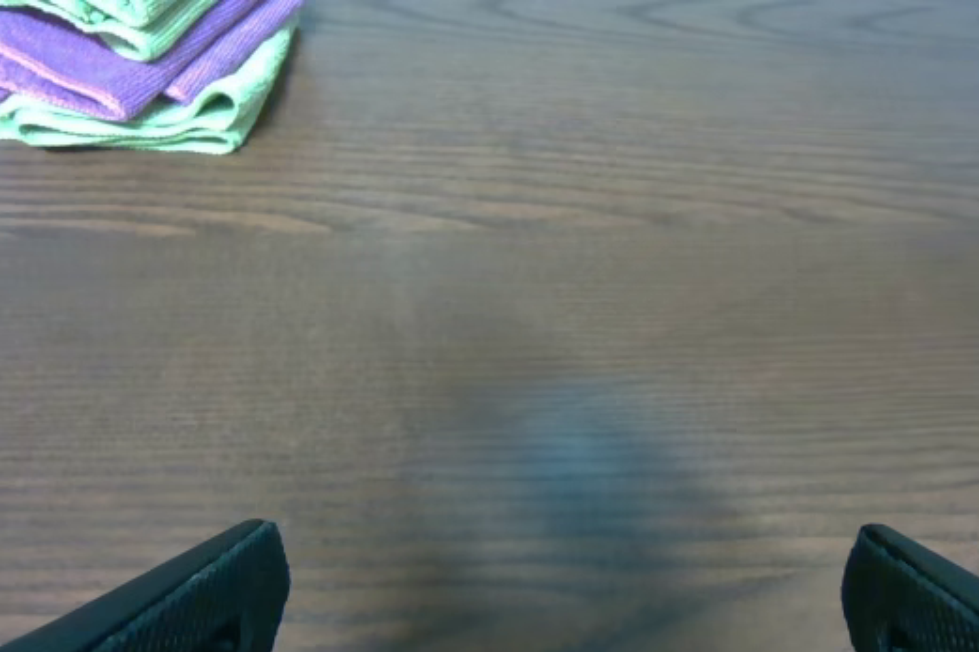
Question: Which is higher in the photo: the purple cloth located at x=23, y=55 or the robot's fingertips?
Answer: the purple cloth located at x=23, y=55

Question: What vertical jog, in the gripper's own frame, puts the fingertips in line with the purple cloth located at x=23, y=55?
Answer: up by 6.7 cm

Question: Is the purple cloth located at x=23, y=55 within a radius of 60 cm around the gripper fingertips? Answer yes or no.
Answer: yes

